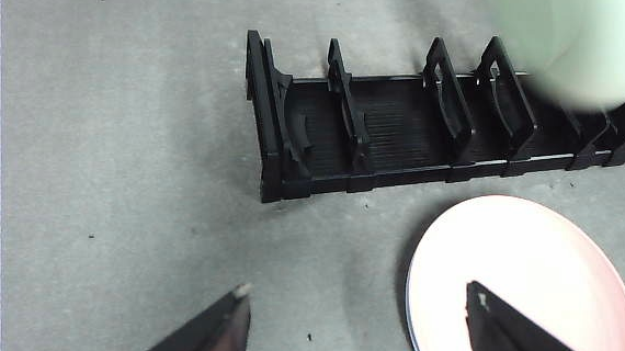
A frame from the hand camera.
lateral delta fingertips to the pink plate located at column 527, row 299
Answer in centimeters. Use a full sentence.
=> The lateral offset of the pink plate located at column 527, row 299 from the gripper fingertips is 14.4 cm to the right.
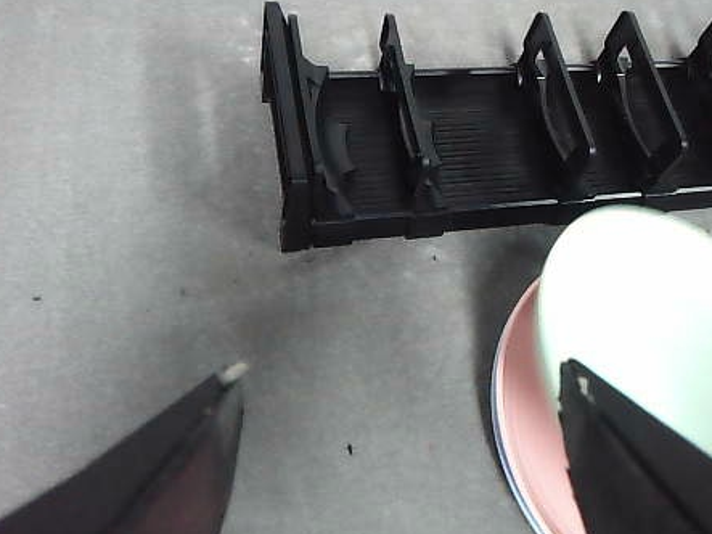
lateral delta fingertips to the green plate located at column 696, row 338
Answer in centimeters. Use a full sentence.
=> The lateral offset of the green plate located at column 696, row 338 from the gripper fingertips is 15.6 cm to the right.
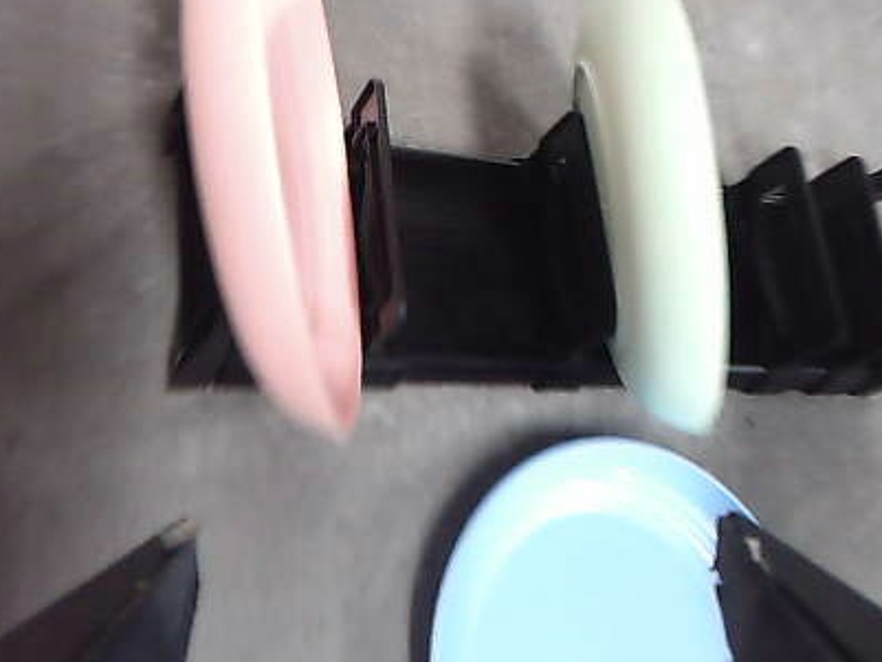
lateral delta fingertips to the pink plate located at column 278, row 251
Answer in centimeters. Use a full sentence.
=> The lateral offset of the pink plate located at column 278, row 251 from the gripper fingertips is 5.0 cm to the left.
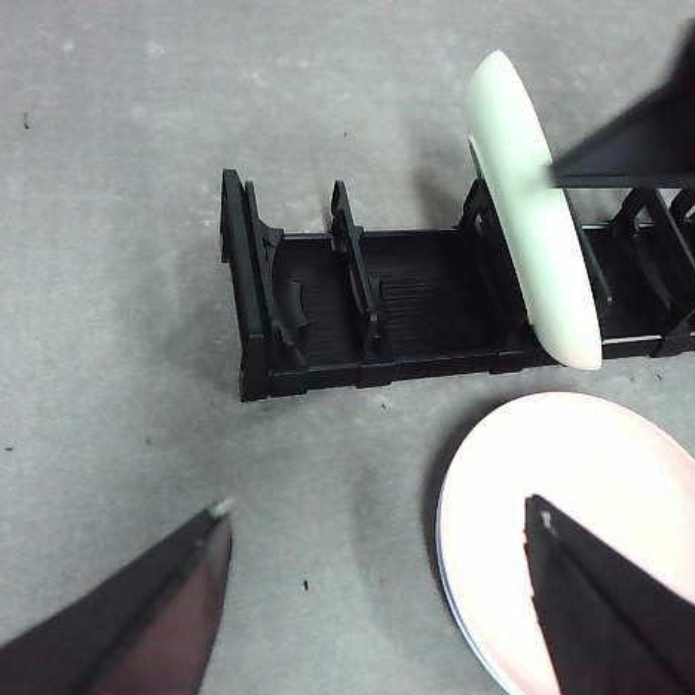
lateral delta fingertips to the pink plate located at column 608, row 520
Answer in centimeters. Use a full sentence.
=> The lateral offset of the pink plate located at column 608, row 520 from the gripper fingertips is 14.6 cm to the right.
